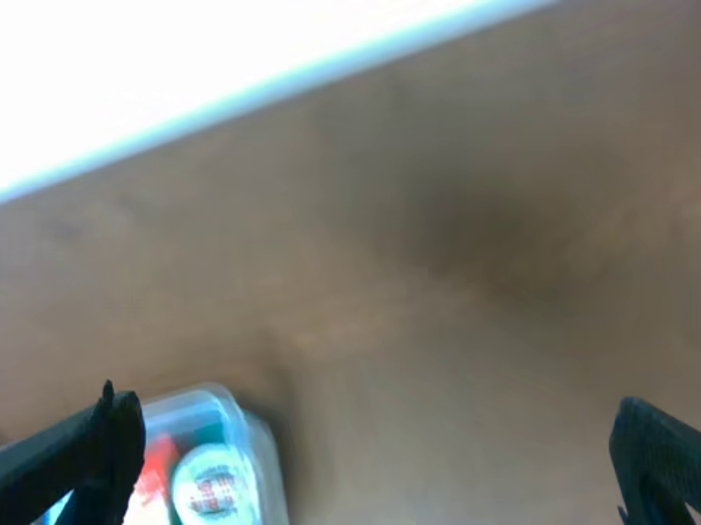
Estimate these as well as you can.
the surface at (165, 218) depth estimate ... 551 mm
Distance (the surface at (339, 121), the surface at (165, 218)) ... 227 mm
the surface at (117, 371) camera depth ... 480 mm
the surface at (108, 375) depth value ... 480 mm
